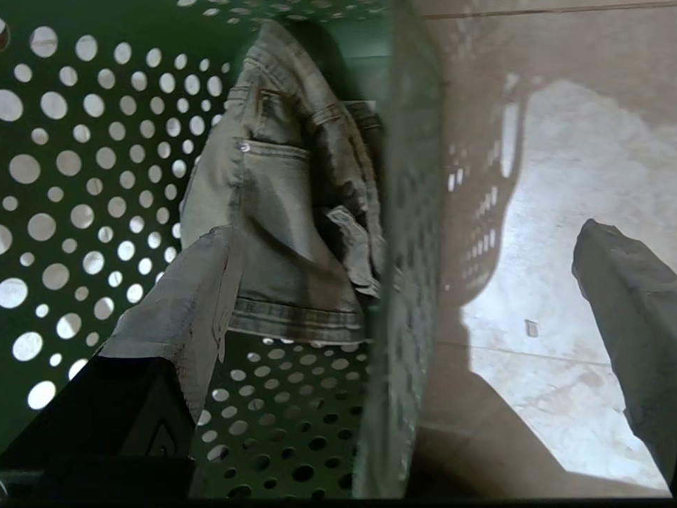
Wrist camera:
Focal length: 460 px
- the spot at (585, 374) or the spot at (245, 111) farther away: the spot at (585, 374)
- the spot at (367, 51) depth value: 17in
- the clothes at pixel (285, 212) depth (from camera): 16in
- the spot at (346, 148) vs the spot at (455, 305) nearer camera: the spot at (346, 148)
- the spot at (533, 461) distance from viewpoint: 20in
